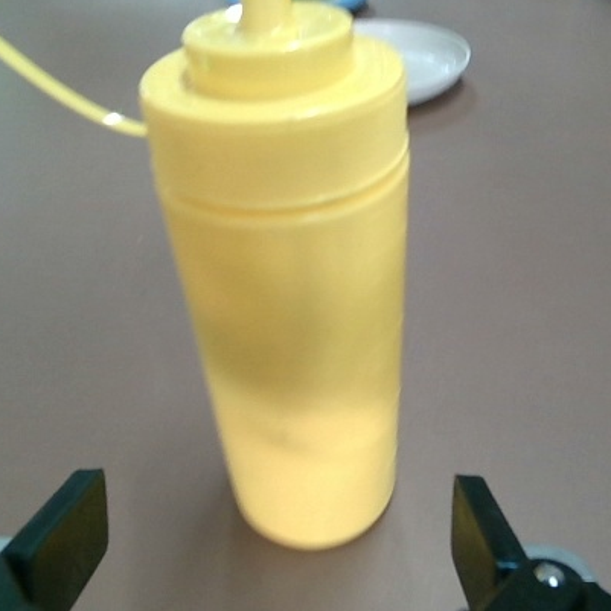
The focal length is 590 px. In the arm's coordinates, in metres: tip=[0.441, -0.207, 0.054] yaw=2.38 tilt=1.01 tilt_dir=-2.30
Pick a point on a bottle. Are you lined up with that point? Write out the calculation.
Bottle: pixel (278, 133)
Where the gripper would land if lowered straight down: (302, 583)
Gap right in the image ~ 0.009 m, after correcting for the viewing angle (in raw pixels, the point is left of the landing spot)
Gap up in the image ~ 0.014 m
Image right, in the arm's axes = (cos(yaw), sin(yaw)) = (cos(2.38), sin(2.38)) = (-0.724, 0.690)
Image up, in the arm's axes = (-sin(yaw), cos(yaw)) = (-0.690, -0.724)
Move = gap right * image right + gap up * image up = 0.009 * (-0.724, 0.690) + 0.014 * (-0.690, -0.724) = (-0.016, -0.004) m
Target = tip + move = (0.441, -0.207) + (-0.016, -0.004) = (0.425, -0.211) m
Distance to move = sqrt((-0.016)**2 + (-0.004)**2) = 0.016 m
Lined up (within 0.02 m)? 0.016 < 0.02, so yes
